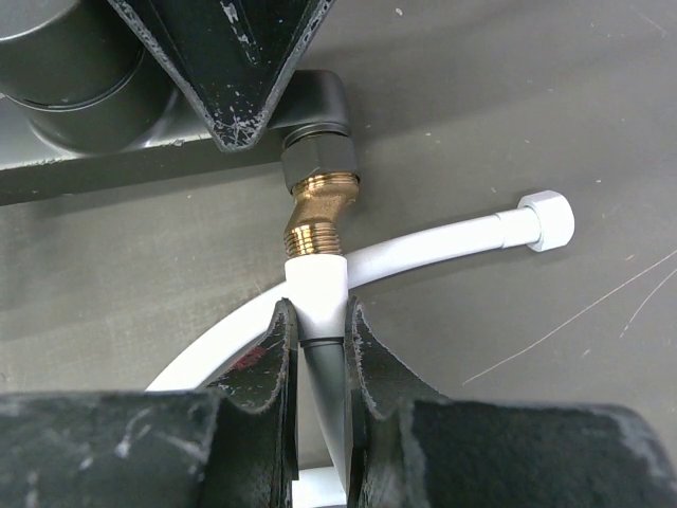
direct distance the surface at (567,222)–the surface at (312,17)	4.9 inches.
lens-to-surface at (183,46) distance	4.3 inches.
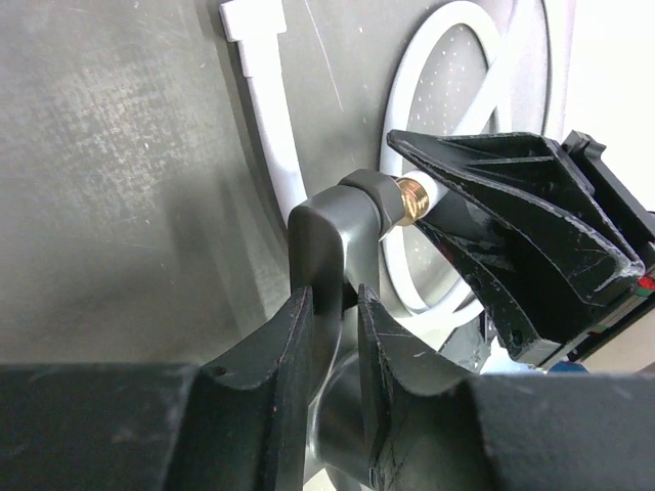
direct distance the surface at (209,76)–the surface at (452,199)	5.5 inches.
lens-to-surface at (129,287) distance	5.9 inches.
